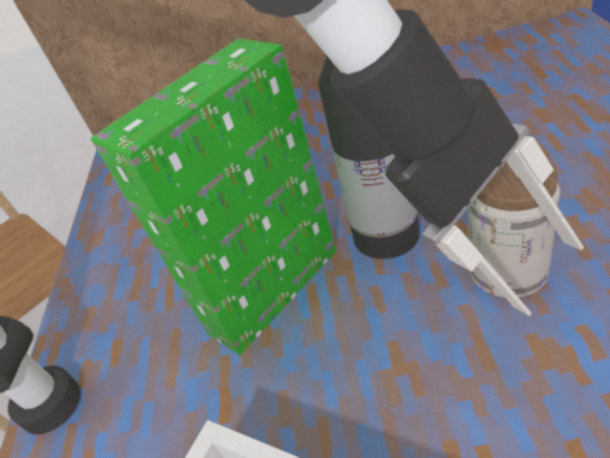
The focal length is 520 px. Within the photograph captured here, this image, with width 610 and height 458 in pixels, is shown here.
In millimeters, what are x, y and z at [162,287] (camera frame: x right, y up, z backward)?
(-194, -80, -715)

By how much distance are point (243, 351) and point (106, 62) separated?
652 mm

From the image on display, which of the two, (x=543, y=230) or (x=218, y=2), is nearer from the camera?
(x=543, y=230)

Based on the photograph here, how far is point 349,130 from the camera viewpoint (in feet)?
1.76

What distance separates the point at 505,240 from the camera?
516mm

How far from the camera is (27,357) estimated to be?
1.824ft

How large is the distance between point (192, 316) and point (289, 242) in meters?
0.17

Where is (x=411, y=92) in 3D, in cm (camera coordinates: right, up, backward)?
(5.6, 7.3, -27.8)

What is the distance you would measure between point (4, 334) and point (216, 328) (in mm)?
213

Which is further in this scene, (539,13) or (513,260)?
(539,13)

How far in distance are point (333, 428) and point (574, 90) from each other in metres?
0.66

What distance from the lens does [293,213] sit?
0.59 m

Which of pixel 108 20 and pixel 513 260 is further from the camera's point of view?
pixel 108 20

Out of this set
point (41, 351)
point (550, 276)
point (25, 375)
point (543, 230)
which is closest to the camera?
point (543, 230)

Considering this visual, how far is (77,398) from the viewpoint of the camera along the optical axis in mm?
603

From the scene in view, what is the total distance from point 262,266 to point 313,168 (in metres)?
0.12

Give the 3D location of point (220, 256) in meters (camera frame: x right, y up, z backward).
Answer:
(-0.085, -0.027, -0.527)

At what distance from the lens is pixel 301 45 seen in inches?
39.17

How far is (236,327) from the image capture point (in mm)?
583

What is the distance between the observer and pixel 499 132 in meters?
0.34

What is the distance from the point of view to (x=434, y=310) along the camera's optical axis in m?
0.59

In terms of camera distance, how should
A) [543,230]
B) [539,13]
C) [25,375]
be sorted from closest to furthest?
[543,230]
[25,375]
[539,13]

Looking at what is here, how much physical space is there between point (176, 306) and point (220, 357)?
11.2 cm
